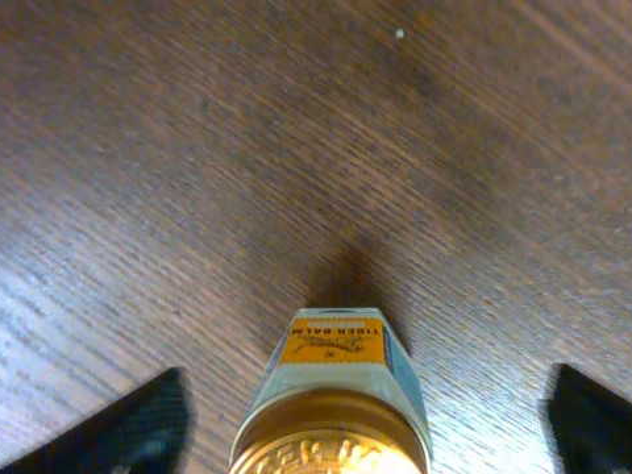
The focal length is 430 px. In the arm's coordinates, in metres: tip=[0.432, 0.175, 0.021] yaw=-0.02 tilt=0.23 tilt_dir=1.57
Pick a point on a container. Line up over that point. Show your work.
Container: at (335, 420)
Spot straight below the gripper: (368, 389)
Gap right in the picture ≈ -0.006 m
Gap up in the picture ≈ 0.006 m, ignoring height (the point only appears below the landing spot because of the viewpoint)
Picture right, in the arm's axes = (cos(yaw), sin(yaw)) = (cos(-0.02), sin(-0.02)) = (1.000, -0.020)
Picture up, in the arm's axes = (-sin(yaw), cos(yaw)) = (0.020, 1.000)
Move = gap right × picture right + gap up × picture up = -0.006 × (1.000, -0.020) + 0.006 × (0.020, 1.000) = (-0.006, 0.006) m
Target = tip + move = (0.432, 0.175) + (-0.006, 0.006) = (0.426, 0.181) m
Length of the move = √((-0.006)² + 0.006²) = 0.008 m
Lined up before the move (within 0.02 m)? 0.008 < 0.02, so yes
